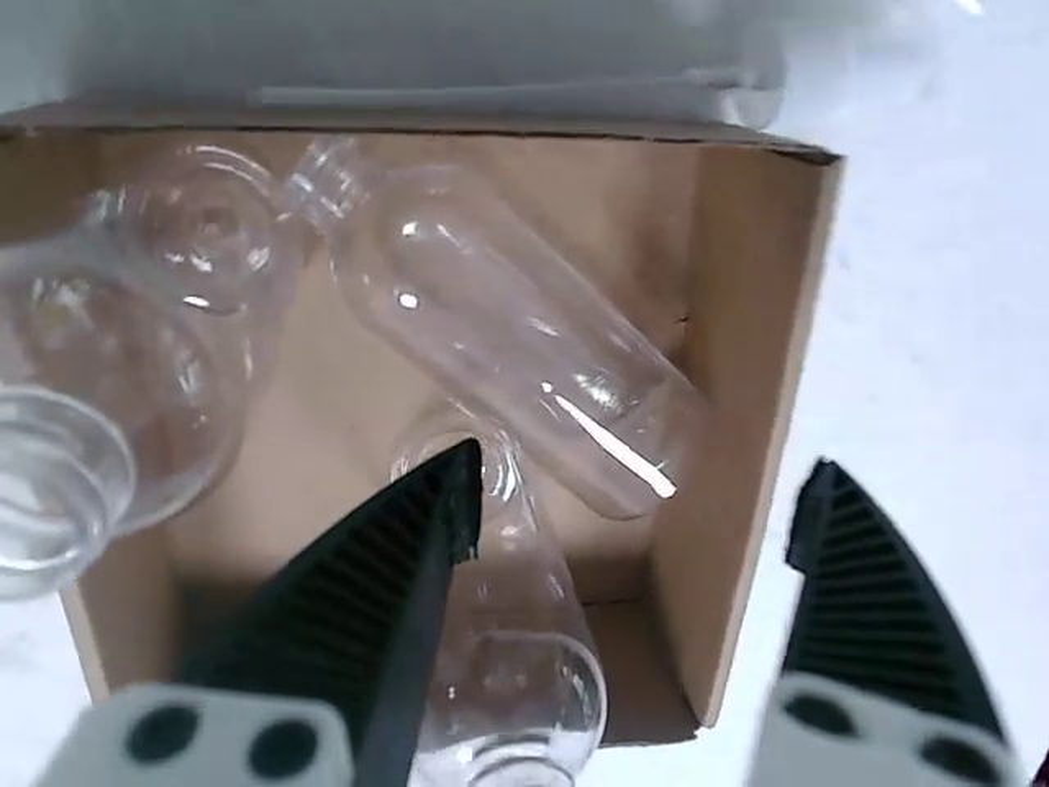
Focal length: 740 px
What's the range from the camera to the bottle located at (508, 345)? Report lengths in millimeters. 205 mm
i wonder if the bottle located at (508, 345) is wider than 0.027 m Yes
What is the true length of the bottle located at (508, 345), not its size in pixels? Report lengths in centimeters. 11.9 cm
